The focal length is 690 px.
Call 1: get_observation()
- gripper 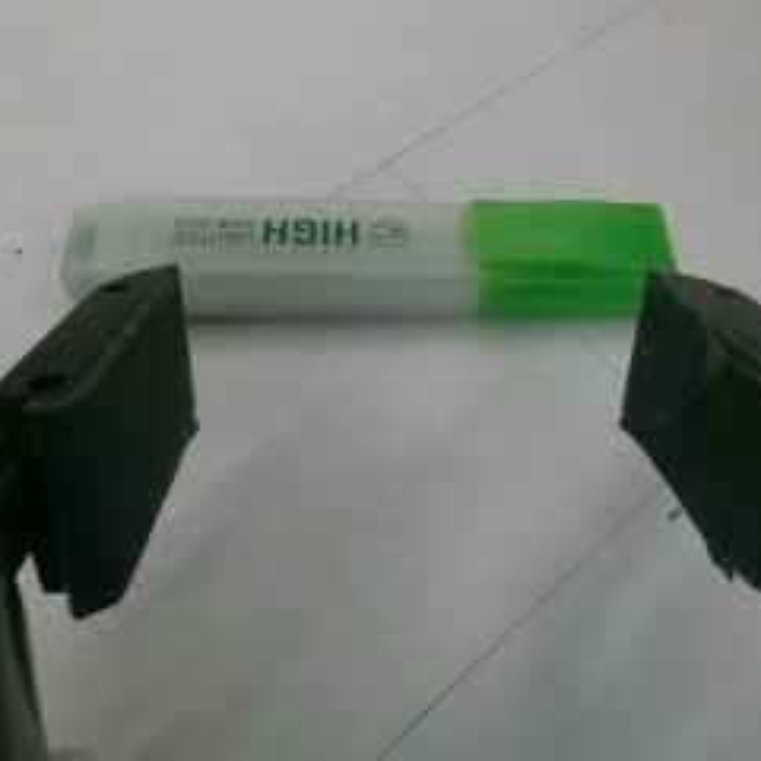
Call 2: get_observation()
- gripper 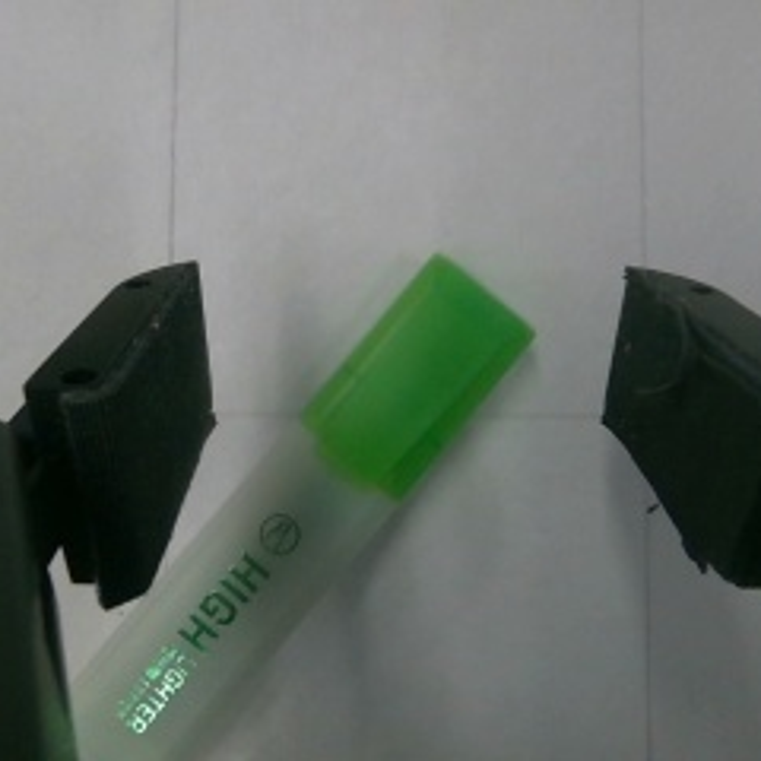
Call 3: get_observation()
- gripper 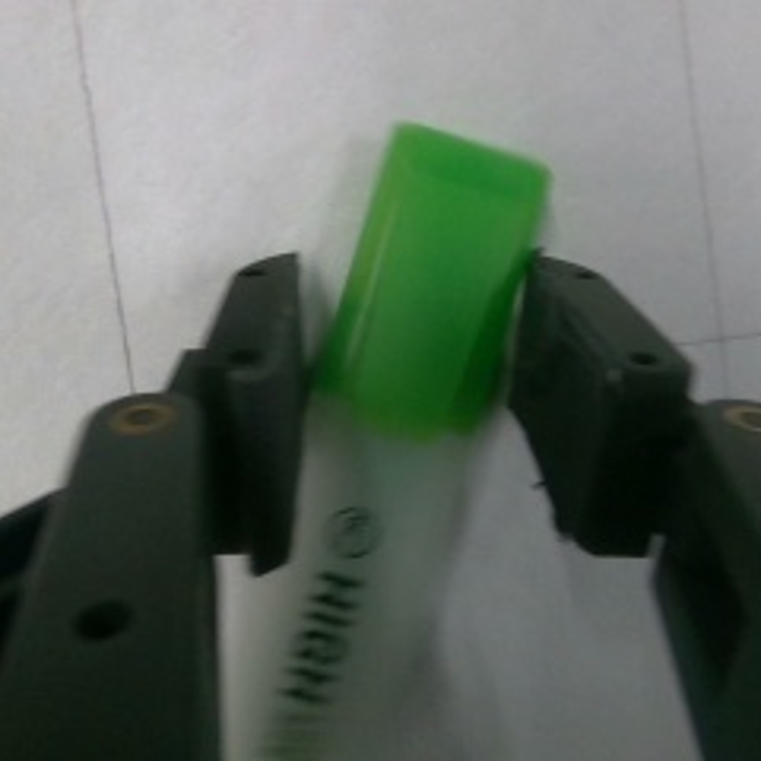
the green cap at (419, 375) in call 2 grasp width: 0.9 in.
